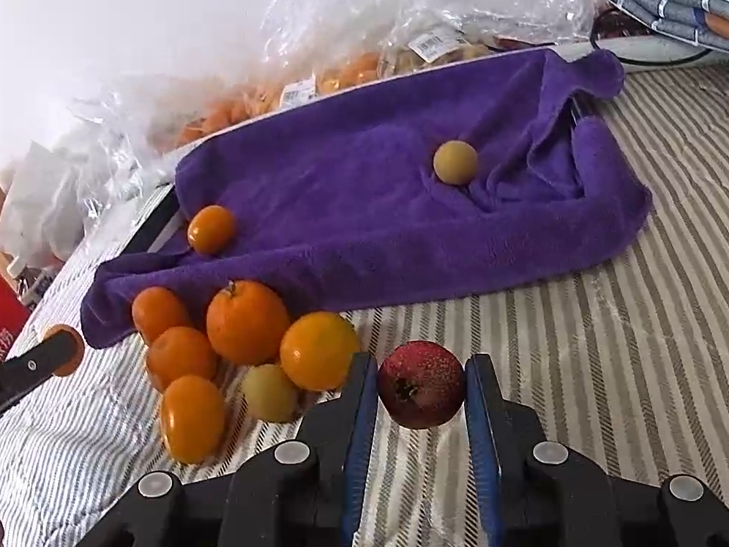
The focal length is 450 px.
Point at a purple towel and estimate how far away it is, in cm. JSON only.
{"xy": [340, 208], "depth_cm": 28.8}
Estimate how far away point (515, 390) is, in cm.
16.2
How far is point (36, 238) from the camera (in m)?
0.52
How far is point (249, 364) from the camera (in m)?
0.20
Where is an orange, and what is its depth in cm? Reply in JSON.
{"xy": [320, 343], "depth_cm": 17.6}
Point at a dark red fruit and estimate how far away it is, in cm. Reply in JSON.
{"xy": [421, 376], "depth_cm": 11.3}
